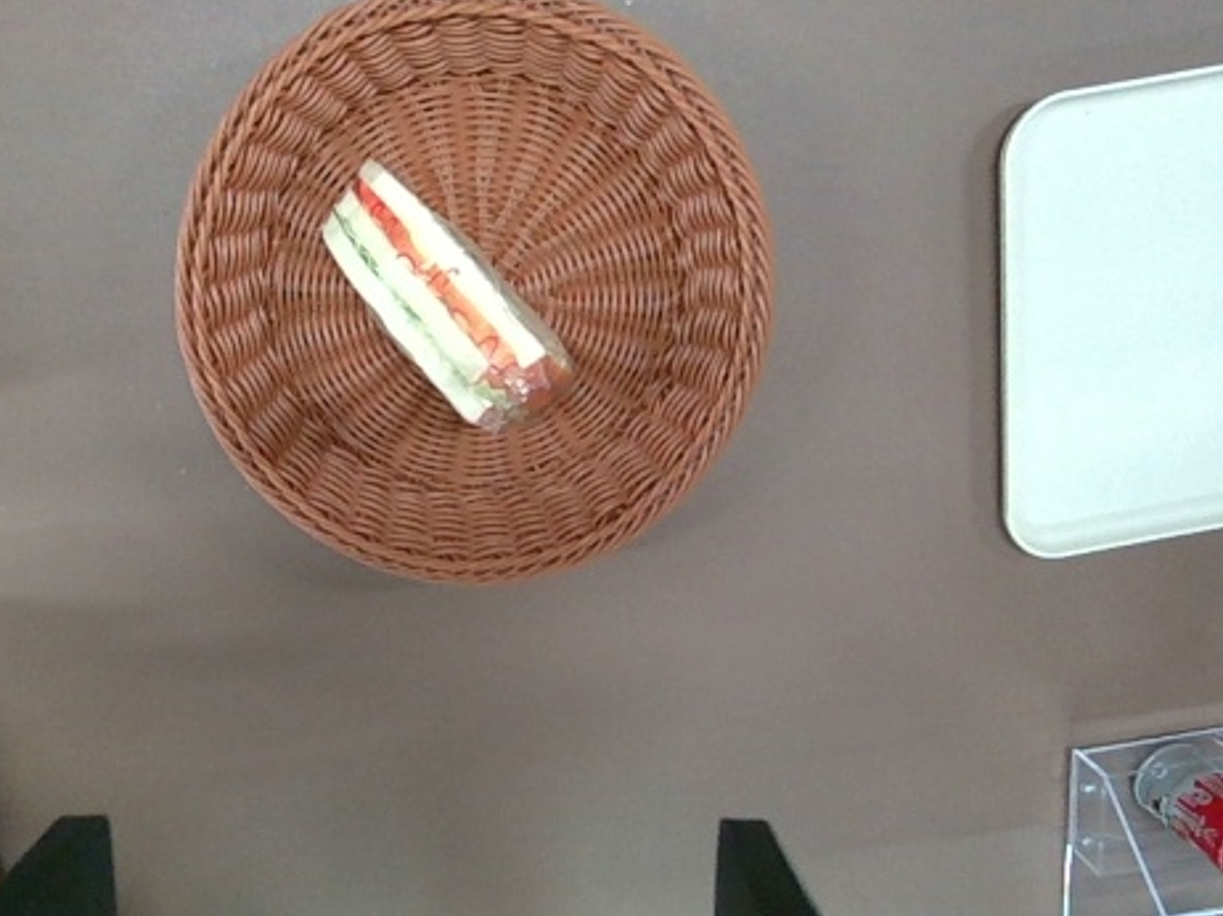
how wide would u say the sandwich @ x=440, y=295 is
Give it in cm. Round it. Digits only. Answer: 5
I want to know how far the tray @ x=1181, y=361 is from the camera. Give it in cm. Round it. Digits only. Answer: 59
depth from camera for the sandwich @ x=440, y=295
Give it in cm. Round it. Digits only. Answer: 46
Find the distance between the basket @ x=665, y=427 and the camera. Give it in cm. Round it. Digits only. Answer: 55
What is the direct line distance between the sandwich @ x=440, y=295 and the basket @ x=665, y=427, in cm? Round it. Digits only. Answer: 16
